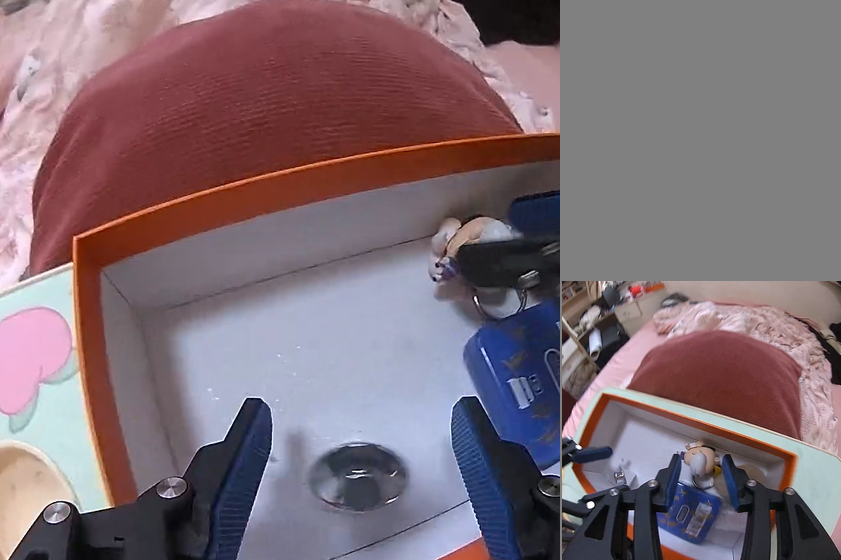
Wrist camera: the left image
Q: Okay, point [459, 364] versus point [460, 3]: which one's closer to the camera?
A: Point [459, 364]
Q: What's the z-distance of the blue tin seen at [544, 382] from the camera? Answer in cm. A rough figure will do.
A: 13 cm
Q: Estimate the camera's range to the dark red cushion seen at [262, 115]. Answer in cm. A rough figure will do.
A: 20 cm
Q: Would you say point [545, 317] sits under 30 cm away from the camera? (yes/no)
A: Yes
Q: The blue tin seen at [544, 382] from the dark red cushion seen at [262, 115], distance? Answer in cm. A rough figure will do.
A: 18 cm
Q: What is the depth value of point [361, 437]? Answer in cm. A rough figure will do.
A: 15 cm
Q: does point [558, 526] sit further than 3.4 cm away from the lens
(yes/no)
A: Yes
